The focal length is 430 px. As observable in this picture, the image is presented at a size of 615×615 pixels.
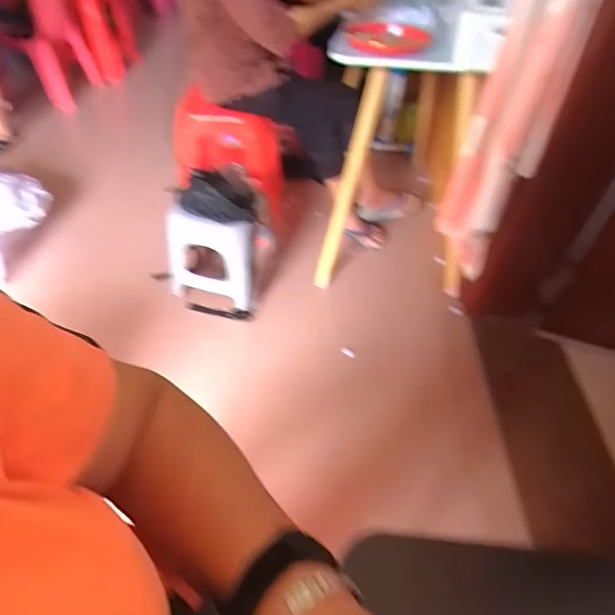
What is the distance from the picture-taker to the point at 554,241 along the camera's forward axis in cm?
118.3

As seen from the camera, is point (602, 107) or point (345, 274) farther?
point (345, 274)

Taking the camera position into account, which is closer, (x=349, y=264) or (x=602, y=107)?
(x=602, y=107)

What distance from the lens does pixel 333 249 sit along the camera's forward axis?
1683mm

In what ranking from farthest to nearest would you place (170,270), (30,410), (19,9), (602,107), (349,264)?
(19,9)
(349,264)
(170,270)
(602,107)
(30,410)

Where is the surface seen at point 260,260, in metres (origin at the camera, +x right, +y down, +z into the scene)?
(-0.168, -0.168, 1.537)

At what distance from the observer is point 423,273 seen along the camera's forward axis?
158.7 centimetres

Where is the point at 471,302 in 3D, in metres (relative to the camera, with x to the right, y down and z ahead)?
(0.527, -0.017, 1.380)

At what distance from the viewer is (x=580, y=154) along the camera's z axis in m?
1.004

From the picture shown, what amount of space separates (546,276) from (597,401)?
40.8 cm

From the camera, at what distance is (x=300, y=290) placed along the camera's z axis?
1.509 metres

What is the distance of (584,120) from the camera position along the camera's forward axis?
3.086ft

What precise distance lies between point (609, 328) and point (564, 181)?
1.563 ft

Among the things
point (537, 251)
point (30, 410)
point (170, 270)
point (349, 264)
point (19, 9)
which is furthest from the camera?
point (19, 9)

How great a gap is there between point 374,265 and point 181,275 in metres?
0.711

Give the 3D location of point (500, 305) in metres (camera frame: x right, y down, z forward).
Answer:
(0.605, -0.008, 1.345)

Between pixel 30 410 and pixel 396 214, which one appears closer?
pixel 30 410

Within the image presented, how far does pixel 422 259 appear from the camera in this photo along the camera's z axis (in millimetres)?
1620

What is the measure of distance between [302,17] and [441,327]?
3.227 feet

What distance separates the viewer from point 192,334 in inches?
57.83

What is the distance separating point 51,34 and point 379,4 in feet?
6.044

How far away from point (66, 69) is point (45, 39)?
0.168m

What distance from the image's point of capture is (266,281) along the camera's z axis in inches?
59.84
